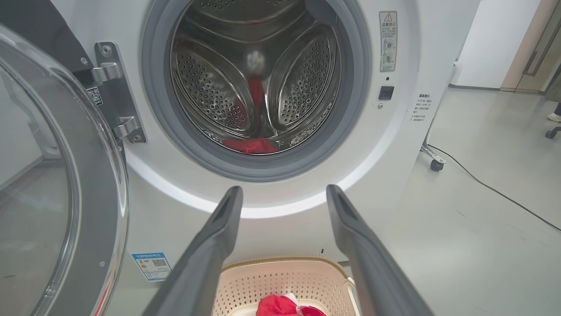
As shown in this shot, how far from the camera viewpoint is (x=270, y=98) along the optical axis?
2.067 feet

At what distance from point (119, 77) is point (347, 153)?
35.6cm

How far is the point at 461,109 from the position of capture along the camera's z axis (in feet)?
6.408

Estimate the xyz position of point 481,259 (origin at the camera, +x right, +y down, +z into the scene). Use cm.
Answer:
(59.5, 26.4, 61.0)

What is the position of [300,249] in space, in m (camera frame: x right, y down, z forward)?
(0.043, 0.180, 0.486)

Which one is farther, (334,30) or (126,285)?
(126,285)

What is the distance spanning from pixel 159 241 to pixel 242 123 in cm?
41.4

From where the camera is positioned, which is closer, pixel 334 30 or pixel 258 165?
pixel 334 30

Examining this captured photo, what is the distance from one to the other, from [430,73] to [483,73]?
3.309 m

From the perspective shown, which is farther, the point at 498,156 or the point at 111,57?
the point at 498,156

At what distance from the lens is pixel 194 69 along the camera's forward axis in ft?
1.950

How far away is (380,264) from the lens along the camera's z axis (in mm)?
61

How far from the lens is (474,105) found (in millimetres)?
2072

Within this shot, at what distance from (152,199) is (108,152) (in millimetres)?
208

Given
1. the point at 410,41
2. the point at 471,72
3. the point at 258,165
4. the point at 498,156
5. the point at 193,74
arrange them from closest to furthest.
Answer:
the point at 410,41, the point at 258,165, the point at 193,74, the point at 498,156, the point at 471,72

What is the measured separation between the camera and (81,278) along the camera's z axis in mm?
195

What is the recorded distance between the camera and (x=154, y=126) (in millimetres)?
310

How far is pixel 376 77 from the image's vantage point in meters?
0.312

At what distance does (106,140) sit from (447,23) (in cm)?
40.9

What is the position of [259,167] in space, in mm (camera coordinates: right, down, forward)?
(-39, -4, 379)

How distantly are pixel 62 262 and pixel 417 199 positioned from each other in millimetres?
980

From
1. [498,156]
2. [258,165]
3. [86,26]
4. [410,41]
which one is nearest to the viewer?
[86,26]

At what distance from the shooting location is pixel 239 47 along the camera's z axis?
0.558 metres
